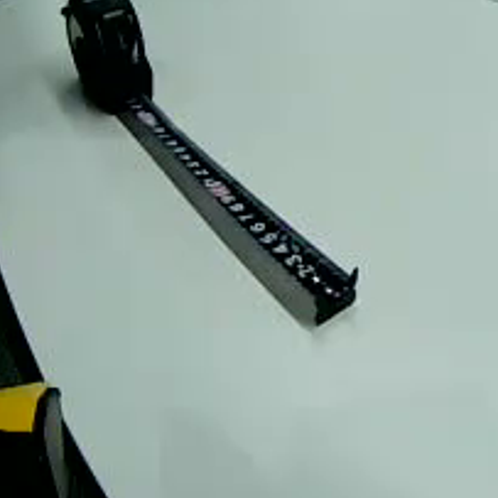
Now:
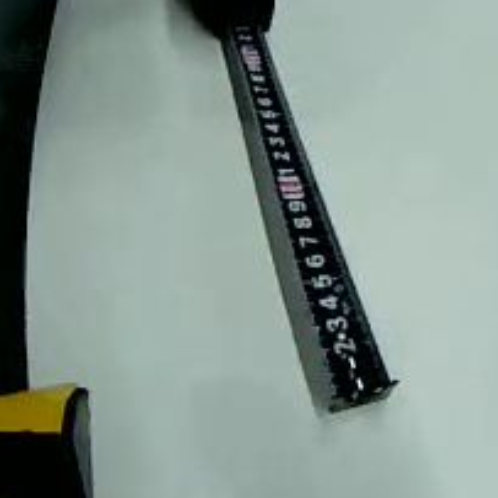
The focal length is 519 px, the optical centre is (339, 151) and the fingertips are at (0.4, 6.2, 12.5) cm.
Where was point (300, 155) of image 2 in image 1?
[217, 169]
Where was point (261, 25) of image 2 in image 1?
[146, 95]
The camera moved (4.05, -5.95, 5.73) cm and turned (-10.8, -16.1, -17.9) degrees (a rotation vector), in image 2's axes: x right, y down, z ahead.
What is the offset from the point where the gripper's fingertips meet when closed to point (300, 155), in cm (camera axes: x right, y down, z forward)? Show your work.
Same point in image 1: (217, 169)
Lens distortion: small
Corrected for the turn = (217, 169) rotated by (10.8, 16.1, 17.9) degrees = (378, 57)
Shift in y = 57 - 155 = -98 px
Pixels from centre = 57 - 151 = -94 px
Depth = (focal length · move down - pixels from centre · move ahead) / shift = (519 · (-5.95) - (-94) · 5.73) / (-98) = (-3088.05 - (-538.62)) / (-98) = -2549.43 / (-98) = 26.0 cm
Right of the camera = (x - centre x) · depth / focal length = (300 - 339) · 26.0 / 519 = -2.0 cm
Down from the camera = (y - centre y) · depth / focal length = (155 - 151) · 26.0 / 519 = 0.2 cm
From the fingertips = (right, down, depth) - fingertips = (-2.0, 0.2, 26.0) - (0.4, 6.2, 12.5) = (-2.4, -6.0, 13.5) cm
Would the fingertips close on that exact spot? no
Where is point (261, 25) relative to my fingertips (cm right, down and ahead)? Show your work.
Same point in image 1: (146, 95)
Lens distortion: too large to triangulate
Depth ≈ 32.1 cm
Right of the camera ≈ -5.0 cm
Down from the camera ≈ -8.0 cm
From the fingertips = (right, down, depth) - fingertips = (-5.0, -8.0, 32.1) - (0.4, 6.2, 12.5) = (-5.4, -14.2, 19.6) cm
Would the fingertips close on that exact spot? no
